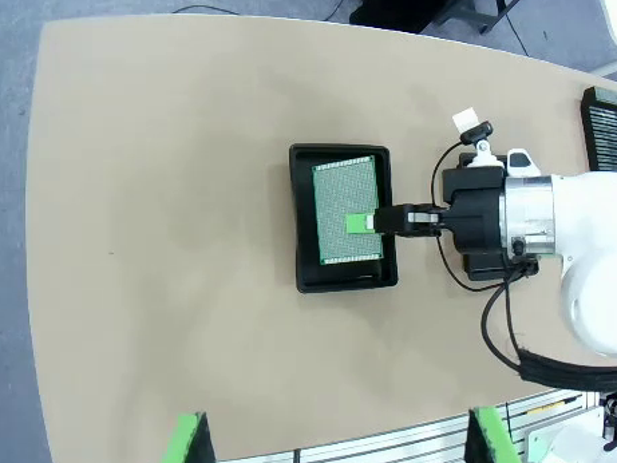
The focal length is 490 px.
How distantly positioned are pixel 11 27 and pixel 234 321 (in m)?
1.407

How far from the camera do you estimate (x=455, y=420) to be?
2.696 ft

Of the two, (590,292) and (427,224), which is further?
(427,224)

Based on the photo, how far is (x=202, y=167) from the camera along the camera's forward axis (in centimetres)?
60.1

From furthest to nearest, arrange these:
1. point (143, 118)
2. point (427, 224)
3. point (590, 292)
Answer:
point (143, 118) → point (427, 224) → point (590, 292)

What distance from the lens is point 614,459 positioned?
72.0cm

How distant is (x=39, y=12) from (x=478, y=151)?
5.024ft

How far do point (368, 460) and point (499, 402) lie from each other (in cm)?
25.3

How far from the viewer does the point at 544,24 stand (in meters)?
2.029

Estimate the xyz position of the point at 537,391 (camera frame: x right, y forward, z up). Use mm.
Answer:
(389, 724, -268)

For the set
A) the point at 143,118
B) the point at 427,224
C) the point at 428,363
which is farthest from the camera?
the point at 428,363

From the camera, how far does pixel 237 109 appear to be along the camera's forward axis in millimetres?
621

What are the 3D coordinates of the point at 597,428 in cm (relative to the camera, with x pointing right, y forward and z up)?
(66.9, 90.8, -44.9)

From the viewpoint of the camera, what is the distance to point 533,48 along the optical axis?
1.988 meters

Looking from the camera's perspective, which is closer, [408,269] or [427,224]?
[427,224]

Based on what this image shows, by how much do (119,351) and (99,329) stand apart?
0.036m

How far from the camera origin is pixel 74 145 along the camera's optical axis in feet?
1.827

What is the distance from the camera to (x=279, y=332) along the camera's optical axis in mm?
610

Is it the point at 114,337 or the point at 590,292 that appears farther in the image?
the point at 114,337

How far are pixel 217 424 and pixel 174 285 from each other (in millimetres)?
186

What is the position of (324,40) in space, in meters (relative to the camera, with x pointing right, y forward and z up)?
(0.020, 0.666, 0.278)

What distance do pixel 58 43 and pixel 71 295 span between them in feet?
1.095

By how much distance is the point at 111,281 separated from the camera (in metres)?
0.557
